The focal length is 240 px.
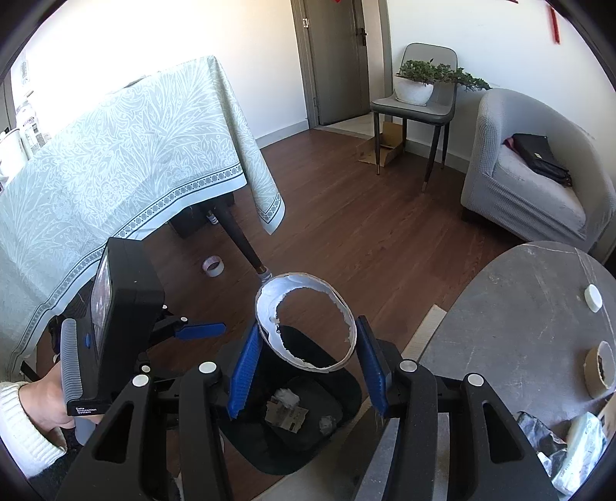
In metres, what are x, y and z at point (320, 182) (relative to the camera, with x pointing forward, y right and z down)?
(1.269, 0.075, -0.428)

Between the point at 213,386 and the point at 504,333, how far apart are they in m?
0.182

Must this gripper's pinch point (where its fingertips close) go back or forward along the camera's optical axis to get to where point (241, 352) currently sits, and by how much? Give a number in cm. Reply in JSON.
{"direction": "back", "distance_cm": 4.2}

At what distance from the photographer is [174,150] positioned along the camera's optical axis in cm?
34.9

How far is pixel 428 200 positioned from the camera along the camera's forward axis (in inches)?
41.90

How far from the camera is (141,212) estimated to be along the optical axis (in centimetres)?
35.9

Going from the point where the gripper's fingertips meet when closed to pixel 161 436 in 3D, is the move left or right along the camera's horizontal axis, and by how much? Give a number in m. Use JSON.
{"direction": "left", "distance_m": 0.048}

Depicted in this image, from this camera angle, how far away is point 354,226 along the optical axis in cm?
98.8

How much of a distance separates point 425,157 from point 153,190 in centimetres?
163.3

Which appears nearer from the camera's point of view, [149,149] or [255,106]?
[149,149]

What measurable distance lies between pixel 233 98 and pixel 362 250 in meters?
0.695

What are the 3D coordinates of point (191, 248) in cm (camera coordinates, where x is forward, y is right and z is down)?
(102.8, -54.8, -5.3)

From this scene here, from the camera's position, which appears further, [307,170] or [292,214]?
[307,170]

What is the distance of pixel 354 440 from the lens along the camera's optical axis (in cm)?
37.1

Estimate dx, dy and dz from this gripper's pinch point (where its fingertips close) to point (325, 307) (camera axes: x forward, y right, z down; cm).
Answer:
(61.9, 5.7, 11.6)

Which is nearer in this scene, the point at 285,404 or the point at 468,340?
the point at 468,340

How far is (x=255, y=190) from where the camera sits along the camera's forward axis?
48.9 centimetres

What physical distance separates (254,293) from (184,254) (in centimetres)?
46.5

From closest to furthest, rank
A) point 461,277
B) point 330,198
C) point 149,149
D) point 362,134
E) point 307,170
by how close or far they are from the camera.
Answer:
1. point 149,149
2. point 461,277
3. point 330,198
4. point 307,170
5. point 362,134

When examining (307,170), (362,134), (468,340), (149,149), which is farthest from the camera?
(362,134)

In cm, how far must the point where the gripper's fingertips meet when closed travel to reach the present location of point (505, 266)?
17.9

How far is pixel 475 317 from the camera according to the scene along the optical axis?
0.134 meters

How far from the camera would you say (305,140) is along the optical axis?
5.912 ft

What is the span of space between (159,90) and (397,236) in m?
0.922

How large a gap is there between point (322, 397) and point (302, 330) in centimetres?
22.2

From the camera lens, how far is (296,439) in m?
0.469

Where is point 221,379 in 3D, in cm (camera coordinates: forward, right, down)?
(7.1, -3.0, 4.2)
